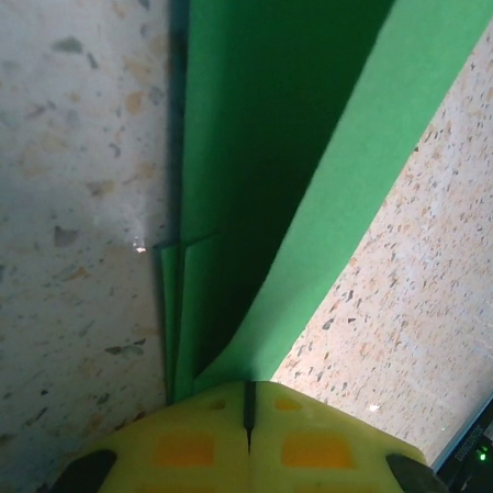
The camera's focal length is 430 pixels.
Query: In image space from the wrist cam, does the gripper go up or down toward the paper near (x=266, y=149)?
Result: Head up to aim at the paper near (x=266, y=149).
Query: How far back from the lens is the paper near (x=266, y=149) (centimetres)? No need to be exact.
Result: Roughly 6 centimeters from the viewpoint.
